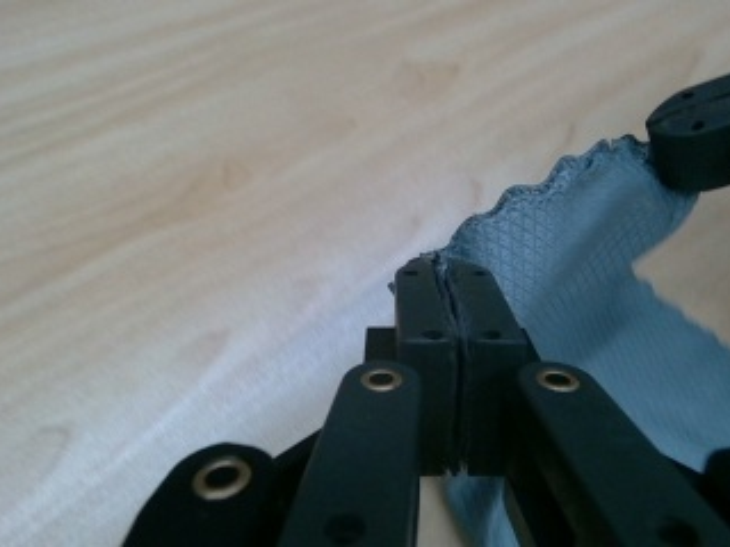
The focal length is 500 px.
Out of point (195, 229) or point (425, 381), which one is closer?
point (425, 381)

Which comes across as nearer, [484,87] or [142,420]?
[142,420]

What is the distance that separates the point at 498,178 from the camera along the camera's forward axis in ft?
0.68

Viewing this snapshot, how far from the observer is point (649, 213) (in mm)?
127

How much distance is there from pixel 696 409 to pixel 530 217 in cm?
9.4

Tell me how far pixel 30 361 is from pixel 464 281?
0.456ft

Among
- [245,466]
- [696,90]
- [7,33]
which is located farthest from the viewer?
[7,33]

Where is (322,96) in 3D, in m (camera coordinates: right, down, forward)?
(-0.019, -0.081, 0.227)

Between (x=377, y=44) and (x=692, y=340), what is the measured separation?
0.20m

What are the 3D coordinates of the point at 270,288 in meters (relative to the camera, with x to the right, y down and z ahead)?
(-0.033, 0.005, 0.174)

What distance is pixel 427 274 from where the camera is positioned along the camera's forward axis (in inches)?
3.85

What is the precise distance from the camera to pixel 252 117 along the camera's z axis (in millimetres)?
217

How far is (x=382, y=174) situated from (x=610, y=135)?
4.47 inches

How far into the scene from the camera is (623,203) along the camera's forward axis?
12.4 cm

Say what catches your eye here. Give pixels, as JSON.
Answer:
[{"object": "cloth", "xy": [578, 274]}]

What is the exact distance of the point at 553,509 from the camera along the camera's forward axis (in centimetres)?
6.1

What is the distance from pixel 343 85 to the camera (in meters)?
0.23

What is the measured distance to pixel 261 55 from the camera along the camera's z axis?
24.0cm
